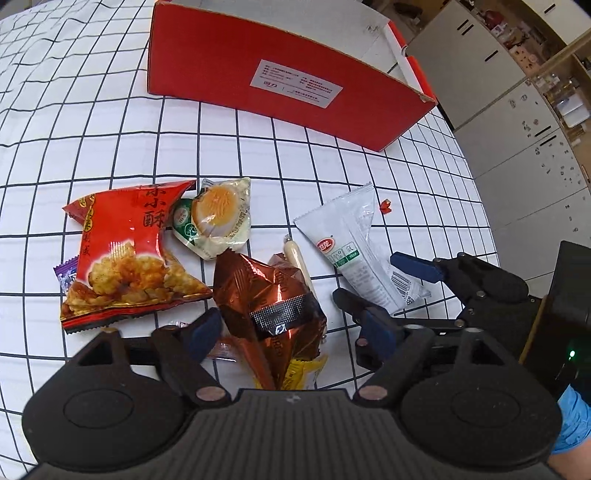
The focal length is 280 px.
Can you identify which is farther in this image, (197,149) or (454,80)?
(454,80)

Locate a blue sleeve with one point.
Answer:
(572, 421)

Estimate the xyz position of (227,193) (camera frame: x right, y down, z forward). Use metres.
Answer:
(-0.045, -0.037, 0.188)

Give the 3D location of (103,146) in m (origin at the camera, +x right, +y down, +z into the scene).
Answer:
(-0.165, -0.088, 0.189)

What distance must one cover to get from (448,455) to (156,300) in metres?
0.15

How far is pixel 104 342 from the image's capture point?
7.7 centimetres

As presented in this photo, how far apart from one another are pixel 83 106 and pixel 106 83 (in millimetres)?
38

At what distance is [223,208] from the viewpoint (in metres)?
0.18

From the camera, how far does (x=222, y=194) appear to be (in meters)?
0.19

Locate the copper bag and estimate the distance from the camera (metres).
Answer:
(269, 299), 0.142 metres

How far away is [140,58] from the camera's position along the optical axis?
0.742 ft

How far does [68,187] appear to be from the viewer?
16.7 cm

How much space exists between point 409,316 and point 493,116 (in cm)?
197.2

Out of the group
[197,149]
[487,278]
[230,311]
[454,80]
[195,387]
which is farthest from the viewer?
[454,80]

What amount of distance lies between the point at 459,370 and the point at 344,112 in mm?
259

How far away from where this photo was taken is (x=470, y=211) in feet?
1.25

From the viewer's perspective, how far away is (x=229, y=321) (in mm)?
146

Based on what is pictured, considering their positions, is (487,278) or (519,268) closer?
(487,278)

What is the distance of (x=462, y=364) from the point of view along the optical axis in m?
0.07
